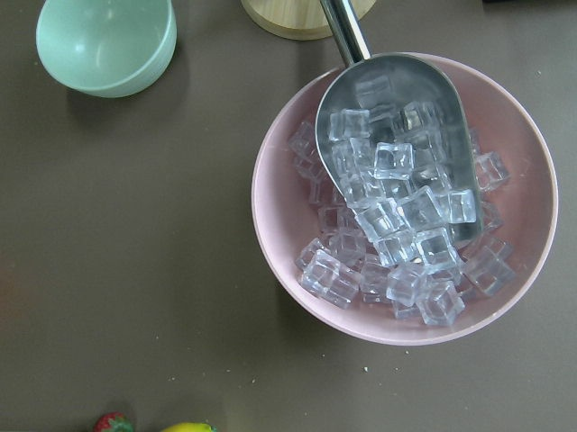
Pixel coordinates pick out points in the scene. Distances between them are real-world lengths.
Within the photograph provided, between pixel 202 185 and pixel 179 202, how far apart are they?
0.028m

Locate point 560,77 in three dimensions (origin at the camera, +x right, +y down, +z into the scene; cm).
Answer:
(24.3, -12.3, 37.2)

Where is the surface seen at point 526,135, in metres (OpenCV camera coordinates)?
(0.160, -0.054, 0.281)

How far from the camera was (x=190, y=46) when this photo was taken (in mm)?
432

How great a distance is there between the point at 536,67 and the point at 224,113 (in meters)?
0.293

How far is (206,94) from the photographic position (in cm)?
42.0

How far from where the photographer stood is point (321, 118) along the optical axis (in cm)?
29.2

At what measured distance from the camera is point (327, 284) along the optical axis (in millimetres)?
307

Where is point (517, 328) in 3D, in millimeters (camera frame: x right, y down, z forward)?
(188, 94, 343)

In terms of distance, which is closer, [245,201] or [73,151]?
[245,201]

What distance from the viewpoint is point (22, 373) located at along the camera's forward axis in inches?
15.68

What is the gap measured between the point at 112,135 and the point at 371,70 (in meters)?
0.278

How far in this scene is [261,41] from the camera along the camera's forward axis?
0.420 m

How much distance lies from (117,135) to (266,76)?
16.3 cm

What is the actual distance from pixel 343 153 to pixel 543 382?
0.247m

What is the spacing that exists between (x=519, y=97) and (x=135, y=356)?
1.387 feet

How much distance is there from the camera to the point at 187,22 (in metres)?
0.437

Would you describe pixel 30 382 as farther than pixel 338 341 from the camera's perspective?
Yes

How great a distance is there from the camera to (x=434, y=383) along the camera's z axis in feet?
1.132

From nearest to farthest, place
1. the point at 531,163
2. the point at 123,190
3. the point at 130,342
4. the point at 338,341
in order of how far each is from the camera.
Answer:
the point at 531,163 < the point at 338,341 < the point at 130,342 < the point at 123,190

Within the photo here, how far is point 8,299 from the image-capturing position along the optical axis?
0.414 m

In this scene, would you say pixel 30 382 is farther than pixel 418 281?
Yes

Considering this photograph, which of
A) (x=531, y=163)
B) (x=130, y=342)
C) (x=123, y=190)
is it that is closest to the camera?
(x=531, y=163)
